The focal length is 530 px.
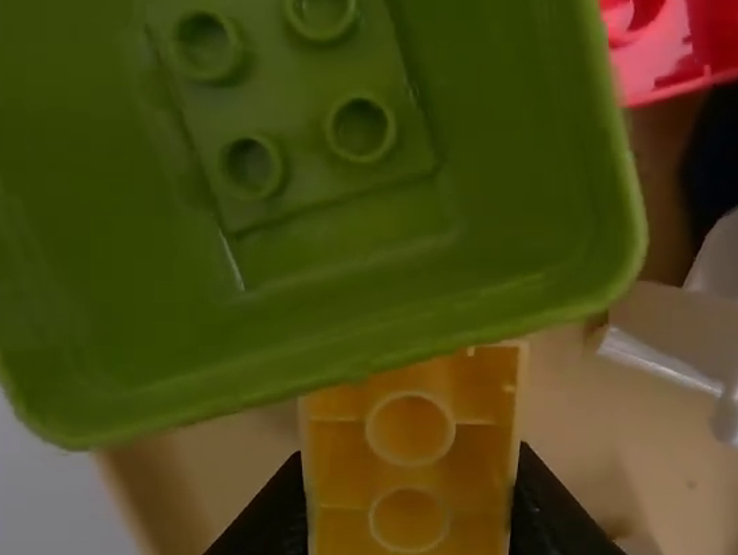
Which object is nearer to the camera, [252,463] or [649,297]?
[649,297]

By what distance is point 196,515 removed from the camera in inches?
4.65

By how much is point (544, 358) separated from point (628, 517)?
0.041 m

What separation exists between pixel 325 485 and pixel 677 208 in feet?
0.252

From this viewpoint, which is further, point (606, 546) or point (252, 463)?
point (252, 463)

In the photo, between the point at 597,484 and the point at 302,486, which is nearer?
the point at 302,486

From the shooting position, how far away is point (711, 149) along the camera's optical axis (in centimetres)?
8.5

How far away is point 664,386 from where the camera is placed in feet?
0.328

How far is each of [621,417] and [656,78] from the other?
6.4 cm

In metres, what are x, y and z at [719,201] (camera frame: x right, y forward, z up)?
(0.060, 0.085, 0.013)

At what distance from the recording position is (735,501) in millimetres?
104

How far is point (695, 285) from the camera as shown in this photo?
0.259 feet

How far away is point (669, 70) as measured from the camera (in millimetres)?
75

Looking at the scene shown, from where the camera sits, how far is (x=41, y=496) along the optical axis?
0.125 meters

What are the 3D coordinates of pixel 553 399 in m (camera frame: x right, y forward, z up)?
(0.037, 0.103, -0.024)

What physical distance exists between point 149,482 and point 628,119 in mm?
117

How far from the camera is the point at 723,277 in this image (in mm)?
73
